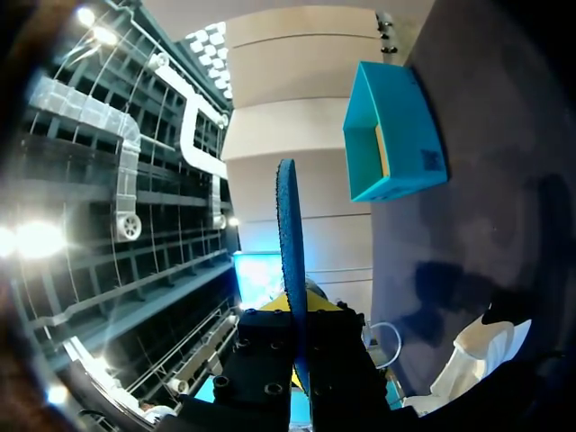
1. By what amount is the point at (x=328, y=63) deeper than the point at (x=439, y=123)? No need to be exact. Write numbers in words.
one hundred eleven centimetres
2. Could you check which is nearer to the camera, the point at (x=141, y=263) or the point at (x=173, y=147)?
the point at (x=141, y=263)
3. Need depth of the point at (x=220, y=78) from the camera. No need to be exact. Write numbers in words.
four hundred thirteen centimetres
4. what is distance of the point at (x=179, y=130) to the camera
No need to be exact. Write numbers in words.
four hundred four centimetres
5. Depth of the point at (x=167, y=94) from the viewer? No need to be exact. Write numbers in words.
three hundred thirty-six centimetres
